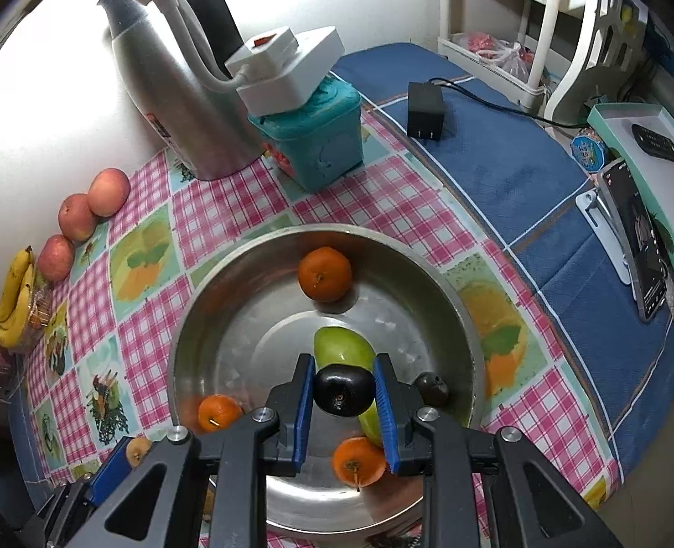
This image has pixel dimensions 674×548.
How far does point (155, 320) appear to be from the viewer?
0.795 feet

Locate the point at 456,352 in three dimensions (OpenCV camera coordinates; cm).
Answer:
(8.1, 5.2, 17.2)

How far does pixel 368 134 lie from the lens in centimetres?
28.3

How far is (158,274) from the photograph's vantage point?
25.9 cm

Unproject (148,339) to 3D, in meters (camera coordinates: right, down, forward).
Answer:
(-0.195, 0.064, 0.236)

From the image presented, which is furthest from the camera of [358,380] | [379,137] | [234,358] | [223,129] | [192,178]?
[192,178]

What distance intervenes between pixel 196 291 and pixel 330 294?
4.30 inches

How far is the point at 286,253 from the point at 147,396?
0.669ft

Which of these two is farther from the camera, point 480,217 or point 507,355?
point 480,217

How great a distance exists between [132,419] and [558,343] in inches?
16.43

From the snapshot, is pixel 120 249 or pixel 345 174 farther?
pixel 120 249

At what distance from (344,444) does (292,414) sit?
11.6 centimetres

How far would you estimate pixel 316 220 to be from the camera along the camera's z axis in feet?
0.824

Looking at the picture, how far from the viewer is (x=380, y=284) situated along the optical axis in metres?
0.212

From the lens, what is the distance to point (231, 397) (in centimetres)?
20.3

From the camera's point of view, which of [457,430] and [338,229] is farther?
[338,229]

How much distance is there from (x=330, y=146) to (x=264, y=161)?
0.109m

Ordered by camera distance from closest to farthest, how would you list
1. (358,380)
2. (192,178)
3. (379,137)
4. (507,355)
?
(358,380)
(507,355)
(379,137)
(192,178)

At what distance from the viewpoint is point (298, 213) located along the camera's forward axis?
0.257 metres

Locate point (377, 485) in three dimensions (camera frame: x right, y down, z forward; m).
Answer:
(0.030, 0.154, 0.160)

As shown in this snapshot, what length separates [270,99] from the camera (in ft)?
0.551

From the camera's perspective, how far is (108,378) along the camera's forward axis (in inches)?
9.00

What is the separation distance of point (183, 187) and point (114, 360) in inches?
8.94
